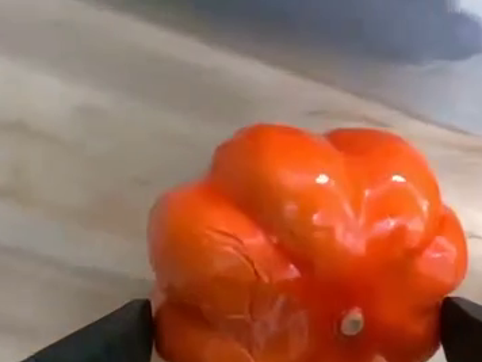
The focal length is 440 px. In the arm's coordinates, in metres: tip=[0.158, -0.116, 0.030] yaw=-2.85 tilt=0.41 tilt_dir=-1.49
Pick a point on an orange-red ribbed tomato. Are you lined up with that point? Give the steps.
Orange-red ribbed tomato: pixel (310, 255)
Spot straight below the gripper: (305, 317)
Error right in the picture ≈ -0.003 m
Error up in the picture ≈ 0.015 m
Picture right, in the arm's axes = (cos(yaw), sin(yaw)) = (cos(-2.85), sin(-2.85)) = (-0.958, -0.287)
Picture up, in the arm's axes = (-sin(yaw), cos(yaw)) = (0.287, -0.958)
Move = error right × picture right + error up × picture up = -0.003 × (-0.958, -0.287) + 0.015 × (0.287, -0.958) = (0.007, -0.014) m
Target = tip + move = (0.158, -0.116) + (0.007, -0.014) = (0.165, -0.130) m
Length of the move = √(0.007² + (-0.014)²) = 0.016 m
Lined up (within 0.02 m)? 0.016 < 0.02, so yes
